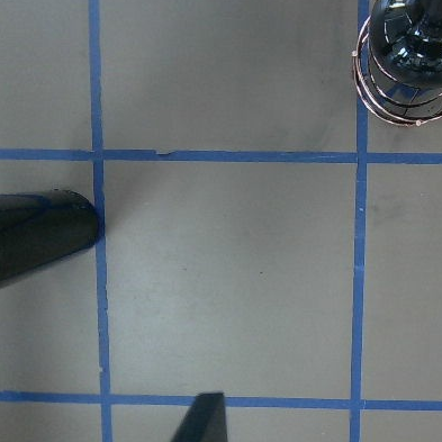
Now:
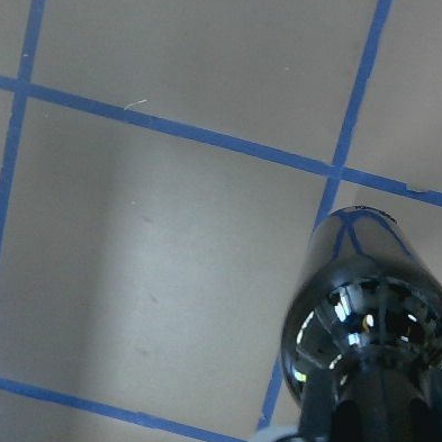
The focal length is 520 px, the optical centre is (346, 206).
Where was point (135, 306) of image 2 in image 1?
out of view
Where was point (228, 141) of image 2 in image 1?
[11, 154]
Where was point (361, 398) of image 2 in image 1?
moved
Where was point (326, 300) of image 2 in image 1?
out of view
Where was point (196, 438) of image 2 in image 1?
[57, 403]
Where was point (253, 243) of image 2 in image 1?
hidden
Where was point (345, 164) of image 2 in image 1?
[104, 148]
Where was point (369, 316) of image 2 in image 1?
out of view
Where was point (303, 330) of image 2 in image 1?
out of view
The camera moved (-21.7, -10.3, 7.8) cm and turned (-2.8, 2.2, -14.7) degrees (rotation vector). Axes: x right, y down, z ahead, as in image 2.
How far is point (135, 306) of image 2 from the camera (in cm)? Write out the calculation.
Same point in image 1: out of view, so can't triangulate
Estimated depth ≈ 41.0 cm
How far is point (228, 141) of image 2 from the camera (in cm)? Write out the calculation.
Same point in image 1: (11, 154)
Lens distortion: small
With the camera's turn undone = (11, 154) rotated by (2.8, -2.2, 14.7) degrees = (7, 38)
Parallax in x = 7 - 228 = -221 px
Pixels from centre = 7 - 346 = -339 px
Depth = (focal length * move right - pixels from centre * move ahead) / parallax = (520 * (-21.7) - (-339) * 7.8) / (-221) = (-11284 - (-2644.2)) / (-221) = -8639.8 / (-221) = 39.1 cm
